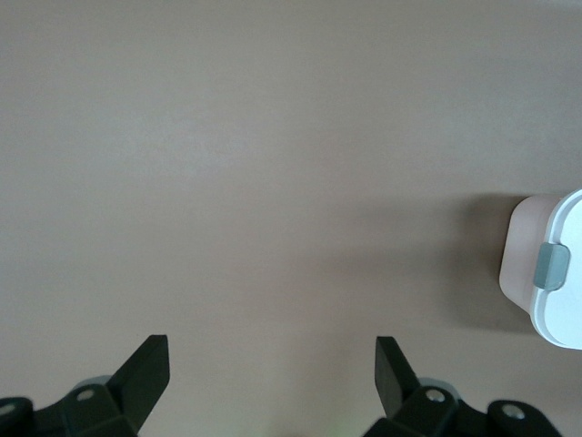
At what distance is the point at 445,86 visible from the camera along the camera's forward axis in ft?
1.968

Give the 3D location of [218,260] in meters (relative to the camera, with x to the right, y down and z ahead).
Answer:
(-0.137, 0.070, 0.644)

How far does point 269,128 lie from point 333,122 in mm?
111

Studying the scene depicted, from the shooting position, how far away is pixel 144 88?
0.600m

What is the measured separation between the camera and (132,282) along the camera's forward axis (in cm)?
65.0

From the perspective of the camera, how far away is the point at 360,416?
0.690 meters

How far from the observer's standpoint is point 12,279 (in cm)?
64.9

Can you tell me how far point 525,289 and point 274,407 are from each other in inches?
19.61

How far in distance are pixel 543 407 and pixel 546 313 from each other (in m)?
0.324

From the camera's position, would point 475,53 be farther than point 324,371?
No

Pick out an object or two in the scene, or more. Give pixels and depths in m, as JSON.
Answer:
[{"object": "box", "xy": [546, 268], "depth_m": 0.490}]

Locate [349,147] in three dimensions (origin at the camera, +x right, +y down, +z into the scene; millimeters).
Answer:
(97, -130, 615)

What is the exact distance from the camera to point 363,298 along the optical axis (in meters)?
0.654

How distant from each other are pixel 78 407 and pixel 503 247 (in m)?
0.700

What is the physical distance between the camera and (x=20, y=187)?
2.047 feet

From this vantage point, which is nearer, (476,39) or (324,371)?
(476,39)

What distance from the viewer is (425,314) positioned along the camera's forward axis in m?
0.659

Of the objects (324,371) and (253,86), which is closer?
(253,86)
